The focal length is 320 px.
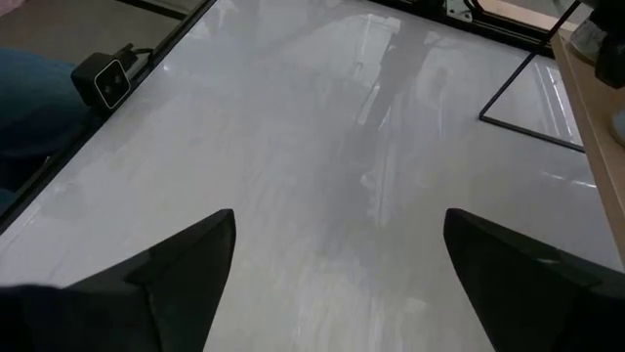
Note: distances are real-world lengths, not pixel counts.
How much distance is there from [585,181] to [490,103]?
0.171 metres

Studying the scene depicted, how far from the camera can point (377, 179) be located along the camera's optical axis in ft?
1.258

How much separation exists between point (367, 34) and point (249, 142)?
0.323 meters

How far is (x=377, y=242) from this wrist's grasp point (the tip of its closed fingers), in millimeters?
243

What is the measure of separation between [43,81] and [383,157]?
485 millimetres

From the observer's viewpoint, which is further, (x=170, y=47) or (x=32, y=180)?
(x=170, y=47)

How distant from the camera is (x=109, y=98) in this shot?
1.156 ft

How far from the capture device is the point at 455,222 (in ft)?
0.332

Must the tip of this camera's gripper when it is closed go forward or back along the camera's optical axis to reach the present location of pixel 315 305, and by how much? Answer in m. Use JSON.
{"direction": "forward", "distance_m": 0.182}

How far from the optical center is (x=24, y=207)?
0.297 m

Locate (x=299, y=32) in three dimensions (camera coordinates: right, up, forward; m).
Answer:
(-0.018, 0.238, 0.529)

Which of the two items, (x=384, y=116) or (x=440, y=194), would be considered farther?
(x=384, y=116)

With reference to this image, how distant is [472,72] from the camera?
54.7cm

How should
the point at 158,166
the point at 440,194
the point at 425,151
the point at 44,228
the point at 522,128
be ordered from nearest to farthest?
the point at 44,228, the point at 158,166, the point at 440,194, the point at 425,151, the point at 522,128

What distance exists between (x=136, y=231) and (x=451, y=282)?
32.0cm

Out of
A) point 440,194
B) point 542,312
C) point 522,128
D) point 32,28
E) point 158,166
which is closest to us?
point 542,312

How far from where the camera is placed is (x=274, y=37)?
51.1 centimetres

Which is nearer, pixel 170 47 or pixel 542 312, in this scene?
pixel 542 312

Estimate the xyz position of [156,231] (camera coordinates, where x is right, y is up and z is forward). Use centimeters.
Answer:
(-14.9, -5.5, 30.6)

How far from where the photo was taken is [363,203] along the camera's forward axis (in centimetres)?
36.2

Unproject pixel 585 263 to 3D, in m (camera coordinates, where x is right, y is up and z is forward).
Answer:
(0.059, -0.019, 0.067)

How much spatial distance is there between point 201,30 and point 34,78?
9.62 inches

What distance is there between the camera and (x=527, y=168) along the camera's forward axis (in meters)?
0.437

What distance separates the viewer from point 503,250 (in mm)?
79

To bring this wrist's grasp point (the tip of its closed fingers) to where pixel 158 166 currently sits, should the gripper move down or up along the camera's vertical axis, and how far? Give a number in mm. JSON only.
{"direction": "up", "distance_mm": 27}

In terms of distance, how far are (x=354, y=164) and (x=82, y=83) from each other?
31.1 cm

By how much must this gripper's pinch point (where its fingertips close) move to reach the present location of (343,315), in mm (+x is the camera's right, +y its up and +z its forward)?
(20, -111, 181)
